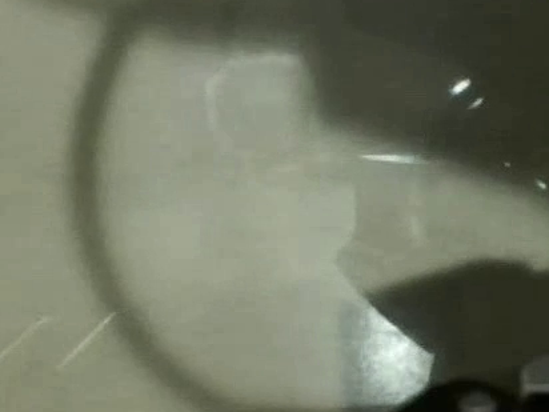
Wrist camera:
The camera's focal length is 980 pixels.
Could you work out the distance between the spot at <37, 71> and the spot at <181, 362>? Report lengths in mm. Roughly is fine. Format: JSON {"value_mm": 65}
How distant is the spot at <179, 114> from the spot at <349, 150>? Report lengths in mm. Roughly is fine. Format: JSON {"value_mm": 34}
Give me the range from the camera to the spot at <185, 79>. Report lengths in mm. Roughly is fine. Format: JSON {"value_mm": 202}
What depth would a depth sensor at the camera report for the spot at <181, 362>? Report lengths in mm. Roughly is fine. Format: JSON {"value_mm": 214}
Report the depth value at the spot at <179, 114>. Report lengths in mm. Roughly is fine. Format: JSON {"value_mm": 204}
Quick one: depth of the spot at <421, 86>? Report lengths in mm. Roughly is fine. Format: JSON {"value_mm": 194}
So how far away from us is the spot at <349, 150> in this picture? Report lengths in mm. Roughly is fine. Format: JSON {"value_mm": 199}
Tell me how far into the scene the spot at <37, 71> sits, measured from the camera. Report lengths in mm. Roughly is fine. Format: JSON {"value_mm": 207}
